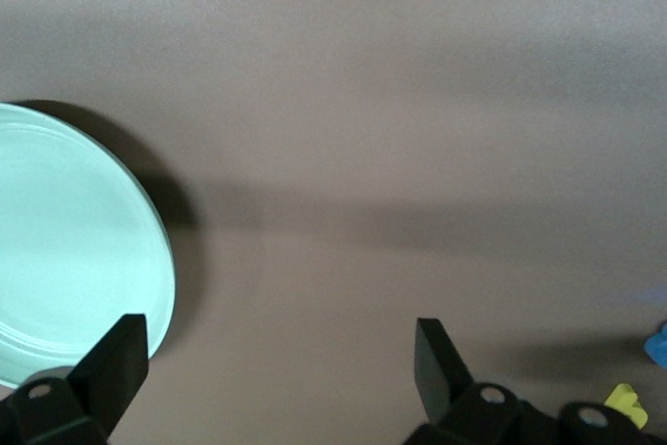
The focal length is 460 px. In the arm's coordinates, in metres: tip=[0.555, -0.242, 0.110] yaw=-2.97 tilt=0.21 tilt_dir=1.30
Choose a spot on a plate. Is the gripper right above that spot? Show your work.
Plate: pixel (51, 245)
Spot straight below the gripper: (311, 216)
Gap right in the image: about -0.173 m
Gap up in the image: about -0.024 m
Image right, in the arm's axes = (cos(yaw), sin(yaw)) = (cos(-2.97), sin(-2.97)) = (-0.985, -0.171)
Image up, in the arm's axes = (-sin(yaw), cos(yaw)) = (0.171, -0.985)
Move = gap right * image right + gap up * image up = -0.173 * (-0.985, -0.171) + (-0.024) * (0.171, -0.985) = (0.166, 0.053) m
New position = tip + move = (0.555, -0.242) + (0.166, 0.053) = (0.721, -0.189) m
Distance to move = sqrt(0.166^2 + 0.053^2) = 0.174 m
Lined up (within 0.02 m)? 0.174 >= 0.02, so no
